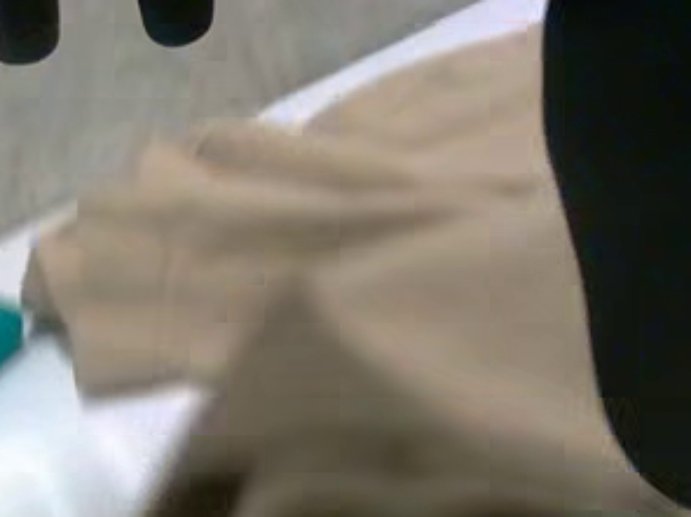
which one closer to camera, pixel 408,38 or pixel 76,136? pixel 76,136
Which one's further back, pixel 99,506 or pixel 219,29? pixel 219,29
Pixel 59,513: more than 70 centimeters from the lens or not? (Y/N) N
Estimate the camera's range to pixel 78,71. Answer in cm. 62.4 centimeters
For this image, determine the depth of pixel 24,501. Answer in cm. 28.6 centimeters
